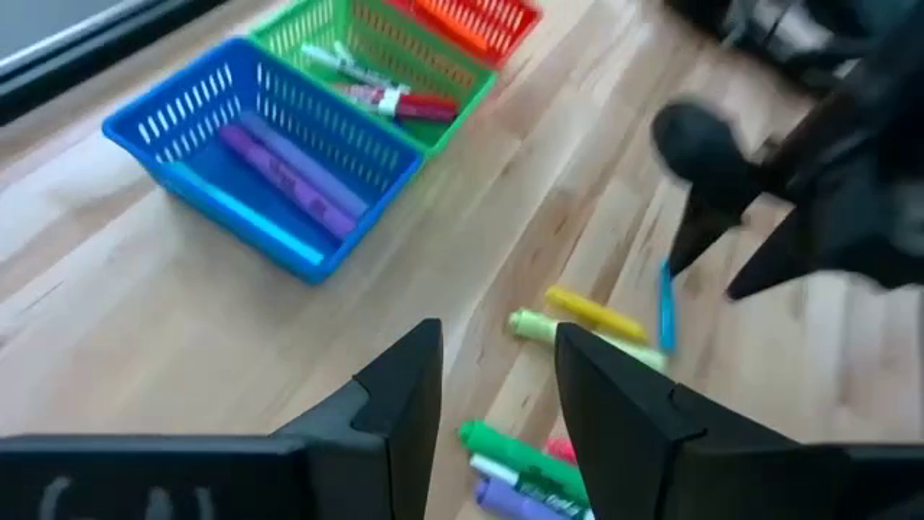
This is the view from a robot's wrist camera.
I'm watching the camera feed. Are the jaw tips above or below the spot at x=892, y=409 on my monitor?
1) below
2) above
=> 2
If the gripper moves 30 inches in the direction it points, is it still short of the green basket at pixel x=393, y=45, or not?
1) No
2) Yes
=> 1
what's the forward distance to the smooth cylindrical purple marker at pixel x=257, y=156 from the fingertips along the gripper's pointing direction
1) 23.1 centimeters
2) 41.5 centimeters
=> 1
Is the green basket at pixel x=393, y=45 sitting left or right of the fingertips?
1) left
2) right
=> 1
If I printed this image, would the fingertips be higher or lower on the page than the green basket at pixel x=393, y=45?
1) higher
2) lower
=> 2
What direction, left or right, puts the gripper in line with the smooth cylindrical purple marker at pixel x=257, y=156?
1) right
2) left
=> 2
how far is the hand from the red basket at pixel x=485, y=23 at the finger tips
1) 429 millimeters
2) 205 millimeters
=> 1
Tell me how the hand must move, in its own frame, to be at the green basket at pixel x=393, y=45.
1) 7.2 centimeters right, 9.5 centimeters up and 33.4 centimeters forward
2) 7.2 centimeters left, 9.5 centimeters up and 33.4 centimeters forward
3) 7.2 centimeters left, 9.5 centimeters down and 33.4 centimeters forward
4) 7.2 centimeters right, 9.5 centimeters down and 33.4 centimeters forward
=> 2
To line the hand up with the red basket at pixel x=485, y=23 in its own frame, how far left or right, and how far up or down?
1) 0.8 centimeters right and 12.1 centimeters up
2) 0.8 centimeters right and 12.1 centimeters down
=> 1
